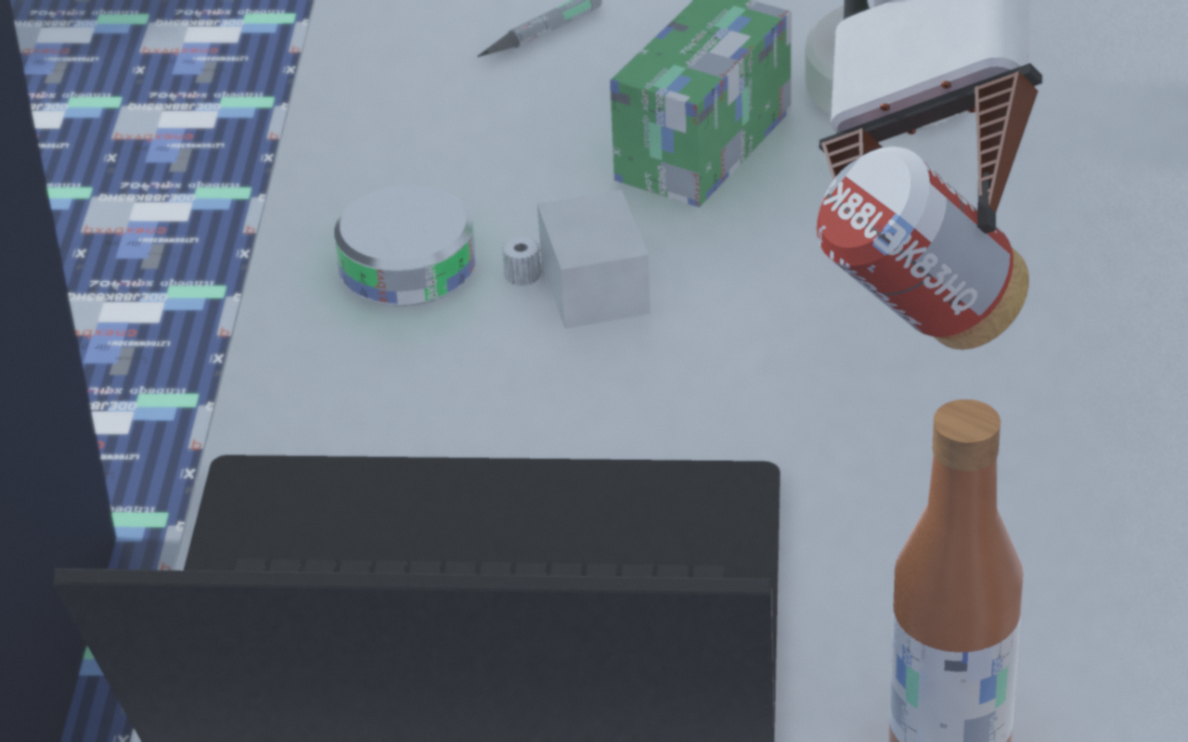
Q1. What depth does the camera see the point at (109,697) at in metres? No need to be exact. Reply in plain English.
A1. Somewhere near 2.5 m.

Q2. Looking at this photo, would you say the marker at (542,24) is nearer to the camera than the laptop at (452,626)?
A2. No.

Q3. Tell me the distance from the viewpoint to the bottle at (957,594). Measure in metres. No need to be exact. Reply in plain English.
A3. Roughly 1.3 m from the viewpoint.

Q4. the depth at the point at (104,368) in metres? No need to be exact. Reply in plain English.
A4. Depth: 2.9 m.

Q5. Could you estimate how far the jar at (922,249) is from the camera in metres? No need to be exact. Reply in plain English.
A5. It's roughly 1.3 m from the lens.

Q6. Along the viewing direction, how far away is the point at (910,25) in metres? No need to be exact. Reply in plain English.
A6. The camera is 1.4 m from the point at (910,25).

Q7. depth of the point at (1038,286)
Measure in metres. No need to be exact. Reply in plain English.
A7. 1.7 m or so.

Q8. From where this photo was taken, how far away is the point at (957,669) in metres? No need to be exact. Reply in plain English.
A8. 1.3 m, roughly.

